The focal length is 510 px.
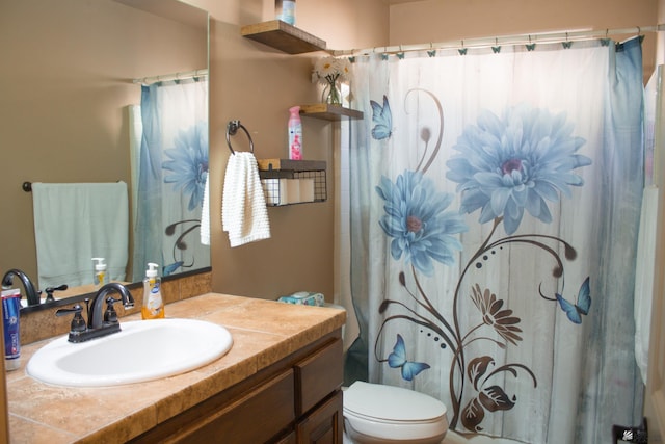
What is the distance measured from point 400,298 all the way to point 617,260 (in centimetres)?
100

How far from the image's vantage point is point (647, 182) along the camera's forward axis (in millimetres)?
2178

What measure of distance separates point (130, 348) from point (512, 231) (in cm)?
172

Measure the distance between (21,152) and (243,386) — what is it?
808 millimetres

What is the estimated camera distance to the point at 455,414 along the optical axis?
8.41 feet

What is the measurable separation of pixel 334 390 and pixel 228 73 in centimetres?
124

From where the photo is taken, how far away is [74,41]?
1.40 m

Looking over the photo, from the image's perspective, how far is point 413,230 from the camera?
254cm

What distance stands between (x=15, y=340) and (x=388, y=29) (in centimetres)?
312

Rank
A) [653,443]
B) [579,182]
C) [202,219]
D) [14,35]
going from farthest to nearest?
1. [579,182]
2. [202,219]
3. [14,35]
4. [653,443]

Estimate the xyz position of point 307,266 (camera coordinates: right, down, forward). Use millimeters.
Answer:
(-131, 230, 2621)

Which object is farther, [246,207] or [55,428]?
[246,207]

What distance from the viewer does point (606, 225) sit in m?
2.22

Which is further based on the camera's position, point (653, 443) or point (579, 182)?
point (579, 182)

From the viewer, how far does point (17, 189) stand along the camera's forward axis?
4.20 ft

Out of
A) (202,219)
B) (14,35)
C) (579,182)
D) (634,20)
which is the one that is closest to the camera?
(14,35)

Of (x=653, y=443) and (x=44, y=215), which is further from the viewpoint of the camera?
(x=44, y=215)

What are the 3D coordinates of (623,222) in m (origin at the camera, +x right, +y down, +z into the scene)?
(1.25, 0.00, 2.18)

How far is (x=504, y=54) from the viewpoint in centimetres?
230

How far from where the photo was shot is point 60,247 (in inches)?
54.6

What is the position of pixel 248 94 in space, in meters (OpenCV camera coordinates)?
(-0.35, -0.53, 2.10)

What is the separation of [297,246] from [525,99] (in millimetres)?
1262

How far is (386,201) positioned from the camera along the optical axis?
8.46ft
